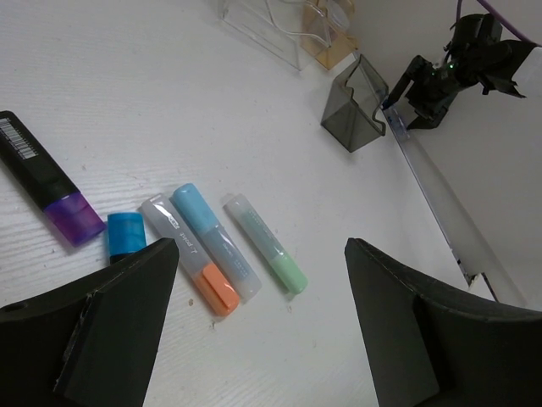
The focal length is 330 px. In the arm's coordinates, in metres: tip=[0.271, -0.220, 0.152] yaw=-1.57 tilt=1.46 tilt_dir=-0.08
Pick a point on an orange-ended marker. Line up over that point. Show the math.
Orange-ended marker: pixel (218, 292)
Going straight down, the gripper lands at: (145, 309)
Gap right in the picture ≈ 0.053 m
Gap up in the picture ≈ 0.020 m
Picture right, in the arm's axes = (cos(yaw), sin(yaw)) = (cos(-1.57), sin(-1.57)) = (0.001, -1.000)
Picture up, in the arm's axes = (-sin(yaw), cos(yaw)) = (1.000, 0.001)
Move = gap right × picture right + gap up × picture up = 0.053 × (0.001, -1.000) + 0.020 × (1.000, 0.001) = (0.020, -0.053) m
Target = tip + move = (0.271, -0.220) + (0.020, -0.053) = (0.291, -0.273) m
Length of the move = √(0.020² + (-0.053)²) = 0.057 m
Lined up to begin with (within 0.02 m)? 0.057 ≥ 0.02, so no
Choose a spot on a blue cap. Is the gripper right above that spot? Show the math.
Blue cap: pixel (189, 201)
Going straight down, the gripper lands at: (145, 309)
Gap right in the picture ≈ 0.013 m
Gap up in the picture ≈ 0.092 m
Picture right, in the arm's axes = (cos(yaw), sin(yaw)) = (cos(-1.57), sin(-1.57)) = (0.001, -1.000)
Picture up, in the arm's axes = (-sin(yaw), cos(yaw)) = (1.000, 0.001)
Move = gap right × picture right + gap up × picture up = 0.013 × (0.001, -1.000) + 0.092 × (1.000, 0.001) = (0.092, -0.013) m
Target = tip + move = (0.271, -0.220) + (0.092, -0.013) = (0.363, -0.233) m
Length of the move = √(0.092² + (-0.013)²) = 0.093 m
Lined up (within 0.02 m)? 0.093 ≥ 0.02, so no
